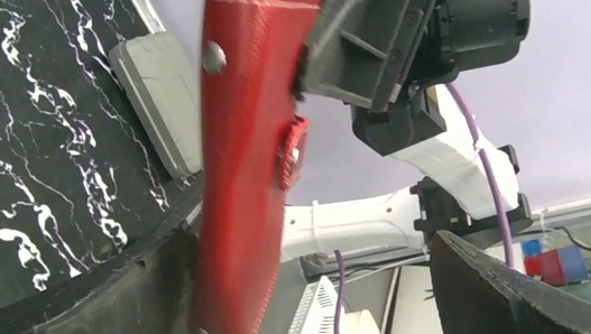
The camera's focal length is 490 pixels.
Input: How much farther off is the spot at (x=550, y=161) than the spot at (x=7, y=99)? Round it.
Output: 24cm
Input: How much farther off is the spot at (x=568, y=100) than the spot at (x=279, y=37)? Round it.
Output: 60cm
Input: How much farther off is the spot at (x=95, y=191) than the spot at (x=237, y=68)? Round it.
Output: 49cm
